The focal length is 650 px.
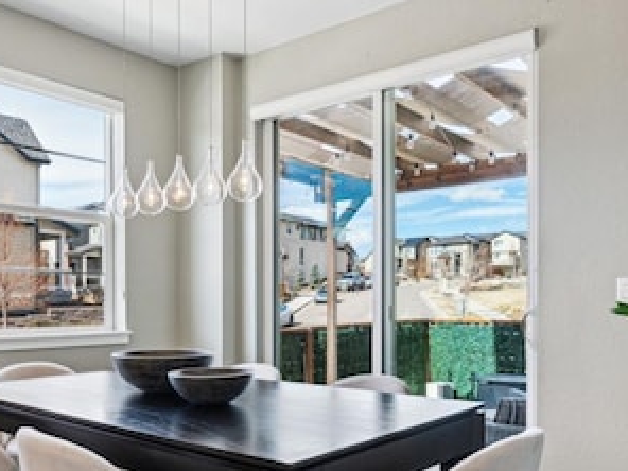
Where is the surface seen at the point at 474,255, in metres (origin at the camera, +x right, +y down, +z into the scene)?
(0.84, 0.12, 3.52)

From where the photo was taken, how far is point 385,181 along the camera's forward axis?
12.6 ft

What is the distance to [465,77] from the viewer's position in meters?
3.62

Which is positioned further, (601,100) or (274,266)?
(274,266)

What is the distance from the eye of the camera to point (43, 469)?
1441 millimetres

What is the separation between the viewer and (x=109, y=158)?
4246 mm

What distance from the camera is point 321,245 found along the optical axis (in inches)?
164

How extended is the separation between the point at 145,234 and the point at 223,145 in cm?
79

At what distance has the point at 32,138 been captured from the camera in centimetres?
382

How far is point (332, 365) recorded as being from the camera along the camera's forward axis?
4062 mm

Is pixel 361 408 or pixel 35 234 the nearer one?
pixel 361 408

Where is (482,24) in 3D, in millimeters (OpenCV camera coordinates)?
(834, -1036, 3476)

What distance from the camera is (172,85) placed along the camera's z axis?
15.2 ft

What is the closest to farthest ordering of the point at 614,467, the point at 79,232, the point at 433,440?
the point at 433,440
the point at 614,467
the point at 79,232

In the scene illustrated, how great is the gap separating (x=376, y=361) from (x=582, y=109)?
1.68 metres

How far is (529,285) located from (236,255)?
196 centimetres

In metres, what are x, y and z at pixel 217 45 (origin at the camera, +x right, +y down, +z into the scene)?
(-0.63, -1.20, 4.32)

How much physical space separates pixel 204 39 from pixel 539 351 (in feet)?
8.98

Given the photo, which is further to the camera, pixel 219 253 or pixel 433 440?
pixel 219 253

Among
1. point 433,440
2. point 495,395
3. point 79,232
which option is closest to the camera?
point 433,440

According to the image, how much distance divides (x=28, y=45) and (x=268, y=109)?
147cm

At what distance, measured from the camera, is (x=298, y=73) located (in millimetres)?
4223

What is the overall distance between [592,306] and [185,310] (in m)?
2.62
